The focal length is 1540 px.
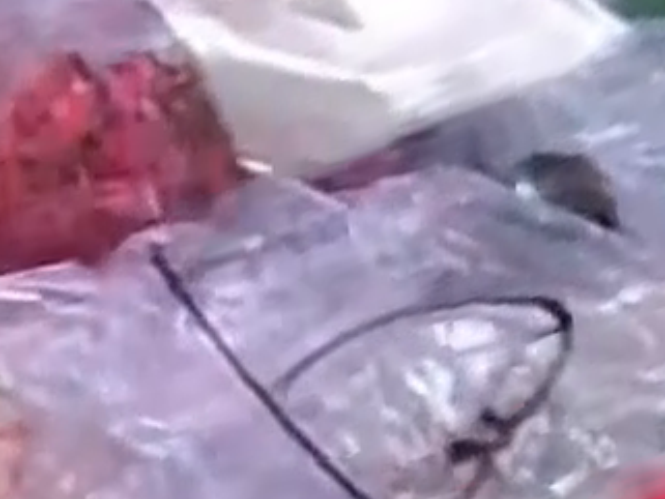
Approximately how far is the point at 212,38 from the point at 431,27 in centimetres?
13.6

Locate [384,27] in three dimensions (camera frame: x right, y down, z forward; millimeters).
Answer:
(32, -140, 976)

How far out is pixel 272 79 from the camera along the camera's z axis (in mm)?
893

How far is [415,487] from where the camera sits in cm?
60.8

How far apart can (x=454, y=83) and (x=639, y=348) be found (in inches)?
10.75

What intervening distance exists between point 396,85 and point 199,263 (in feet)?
0.87

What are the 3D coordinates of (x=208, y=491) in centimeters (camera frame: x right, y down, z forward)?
(-4.7, 9.2, 58.6)

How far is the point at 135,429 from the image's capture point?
0.60 m

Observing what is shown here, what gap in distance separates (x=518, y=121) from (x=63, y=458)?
40.2 cm

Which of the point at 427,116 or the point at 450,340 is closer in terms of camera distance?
the point at 450,340

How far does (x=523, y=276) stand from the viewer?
659mm

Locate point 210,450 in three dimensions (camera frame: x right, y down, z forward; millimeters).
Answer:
(-47, 77, 591)

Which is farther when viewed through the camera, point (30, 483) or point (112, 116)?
point (112, 116)

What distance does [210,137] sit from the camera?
91.8cm

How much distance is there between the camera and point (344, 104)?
881mm

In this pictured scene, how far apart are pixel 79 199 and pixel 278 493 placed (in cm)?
38.3

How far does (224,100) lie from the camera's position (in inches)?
35.78

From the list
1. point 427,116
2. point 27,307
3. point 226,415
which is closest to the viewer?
point 226,415

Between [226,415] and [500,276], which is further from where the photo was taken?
[500,276]

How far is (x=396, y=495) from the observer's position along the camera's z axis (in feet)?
1.98

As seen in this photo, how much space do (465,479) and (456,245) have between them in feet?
0.34

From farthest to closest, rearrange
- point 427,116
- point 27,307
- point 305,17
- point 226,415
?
point 305,17, point 427,116, point 27,307, point 226,415

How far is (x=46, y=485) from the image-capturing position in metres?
0.60
